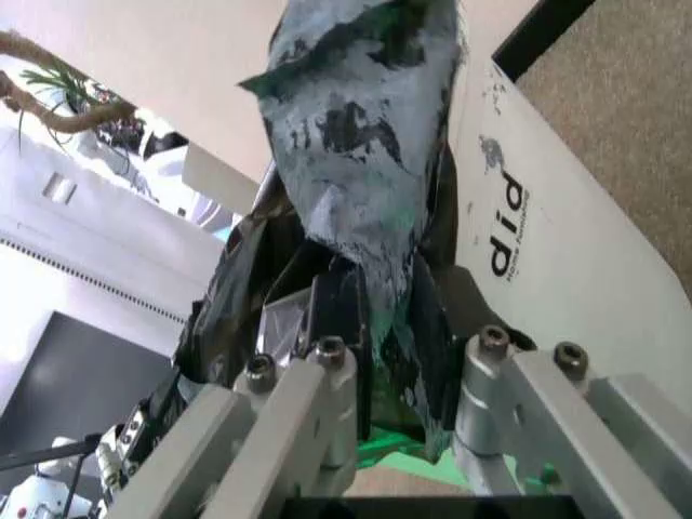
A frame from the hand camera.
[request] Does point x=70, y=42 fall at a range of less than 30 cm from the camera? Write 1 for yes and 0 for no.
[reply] 0
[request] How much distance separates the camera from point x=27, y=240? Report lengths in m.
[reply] It's roughly 1.145 m from the lens.
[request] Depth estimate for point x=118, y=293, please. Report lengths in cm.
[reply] It's roughly 122.8 cm from the lens.
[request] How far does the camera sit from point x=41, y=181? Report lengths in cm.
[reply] About 120.1 cm from the camera.
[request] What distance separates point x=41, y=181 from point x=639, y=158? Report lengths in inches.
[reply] The distance is about 62.9 in.
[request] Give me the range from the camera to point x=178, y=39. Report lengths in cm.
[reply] Approximately 62.5 cm.
